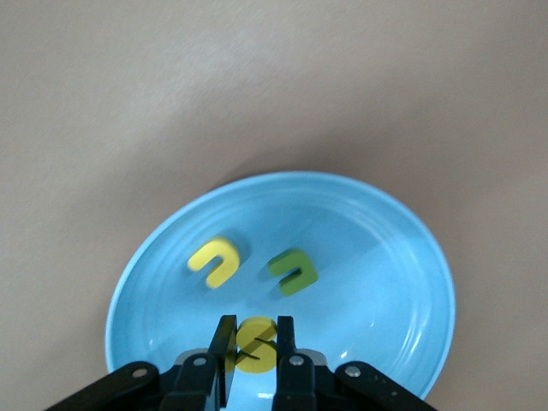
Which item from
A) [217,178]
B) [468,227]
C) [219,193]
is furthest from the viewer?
[468,227]

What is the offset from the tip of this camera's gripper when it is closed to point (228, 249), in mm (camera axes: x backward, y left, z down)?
(-15, 16, -41)

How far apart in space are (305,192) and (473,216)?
0.382 ft

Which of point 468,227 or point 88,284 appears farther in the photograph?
point 468,227

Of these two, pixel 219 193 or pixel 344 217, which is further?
pixel 344 217

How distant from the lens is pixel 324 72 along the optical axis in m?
0.17

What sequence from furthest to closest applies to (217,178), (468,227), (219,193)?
(468,227)
(217,178)
(219,193)

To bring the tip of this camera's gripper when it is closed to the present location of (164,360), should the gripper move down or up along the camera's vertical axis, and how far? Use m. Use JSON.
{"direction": "down", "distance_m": 0.027}

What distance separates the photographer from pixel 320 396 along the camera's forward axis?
106mm

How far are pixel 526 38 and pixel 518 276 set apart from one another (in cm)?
15.1

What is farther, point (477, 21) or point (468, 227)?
point (468, 227)

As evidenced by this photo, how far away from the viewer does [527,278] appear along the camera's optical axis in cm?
22.8

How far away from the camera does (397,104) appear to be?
7.27 inches

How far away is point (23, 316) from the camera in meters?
0.19

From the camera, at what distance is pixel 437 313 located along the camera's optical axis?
0.20 meters

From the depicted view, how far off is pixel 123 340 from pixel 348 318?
13.1 centimetres

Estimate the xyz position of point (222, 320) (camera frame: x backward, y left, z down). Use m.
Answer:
(-0.154, 0.025, 0.052)

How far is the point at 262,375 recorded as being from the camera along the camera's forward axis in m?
0.21

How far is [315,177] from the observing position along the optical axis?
168mm

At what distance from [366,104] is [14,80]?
175mm

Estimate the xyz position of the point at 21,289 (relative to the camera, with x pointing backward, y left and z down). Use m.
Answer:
(-0.183, 0.141, 0.045)

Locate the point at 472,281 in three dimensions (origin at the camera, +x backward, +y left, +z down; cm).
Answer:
(-22.3, -13.2, 4.9)

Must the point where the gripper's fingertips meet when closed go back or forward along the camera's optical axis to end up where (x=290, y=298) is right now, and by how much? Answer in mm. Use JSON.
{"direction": "forward", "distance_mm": 34}

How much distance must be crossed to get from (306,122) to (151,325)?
0.469 feet

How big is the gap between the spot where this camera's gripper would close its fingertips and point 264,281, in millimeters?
36

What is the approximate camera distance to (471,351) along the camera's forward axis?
0.782 feet

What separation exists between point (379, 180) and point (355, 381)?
12.1 cm
